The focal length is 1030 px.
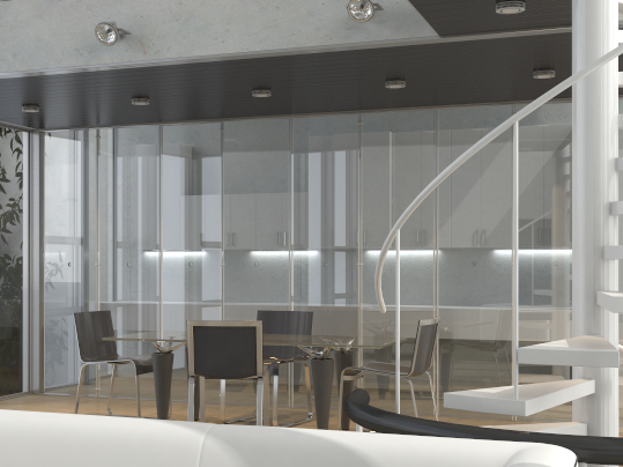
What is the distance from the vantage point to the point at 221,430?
3761mm

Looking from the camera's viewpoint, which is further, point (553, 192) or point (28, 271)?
point (28, 271)

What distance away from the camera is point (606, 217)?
475 centimetres

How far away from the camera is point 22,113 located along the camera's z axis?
918 cm

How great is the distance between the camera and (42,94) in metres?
8.14

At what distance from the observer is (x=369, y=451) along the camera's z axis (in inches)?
139

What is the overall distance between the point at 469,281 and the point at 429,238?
512 millimetres

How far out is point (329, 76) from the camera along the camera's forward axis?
758cm

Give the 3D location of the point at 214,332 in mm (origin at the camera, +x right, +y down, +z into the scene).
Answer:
(-692, 704, 7257)

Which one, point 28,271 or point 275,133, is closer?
point 275,133

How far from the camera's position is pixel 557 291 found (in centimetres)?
875

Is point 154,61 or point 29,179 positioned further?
point 29,179

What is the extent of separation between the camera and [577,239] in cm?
480

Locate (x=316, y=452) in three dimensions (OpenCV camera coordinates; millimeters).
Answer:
(16, 768, 3587)

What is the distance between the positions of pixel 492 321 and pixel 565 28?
3.39m

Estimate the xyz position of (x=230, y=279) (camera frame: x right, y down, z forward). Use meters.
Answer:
(-0.76, 0.43, 9.60)

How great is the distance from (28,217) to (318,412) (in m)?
4.24

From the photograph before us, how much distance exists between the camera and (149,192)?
9.92 metres

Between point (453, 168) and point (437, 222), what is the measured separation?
4.94 metres

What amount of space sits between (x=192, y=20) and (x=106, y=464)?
12.4ft

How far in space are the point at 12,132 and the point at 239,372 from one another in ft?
13.7

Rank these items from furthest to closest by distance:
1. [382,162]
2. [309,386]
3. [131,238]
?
[131,238] → [382,162] → [309,386]

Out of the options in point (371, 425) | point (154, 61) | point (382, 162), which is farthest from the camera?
point (382, 162)
